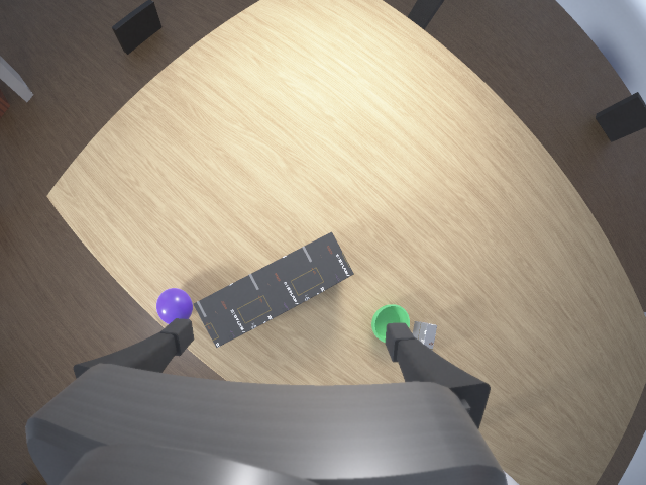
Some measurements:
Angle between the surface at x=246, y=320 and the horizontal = 0°
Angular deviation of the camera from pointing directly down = 13°
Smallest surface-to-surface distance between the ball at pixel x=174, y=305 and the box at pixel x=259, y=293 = 0.015 m
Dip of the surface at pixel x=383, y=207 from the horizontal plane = 0°
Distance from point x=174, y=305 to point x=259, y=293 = 0.133 m
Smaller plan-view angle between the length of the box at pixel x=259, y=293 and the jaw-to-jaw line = 28°
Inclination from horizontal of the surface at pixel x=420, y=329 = 89°
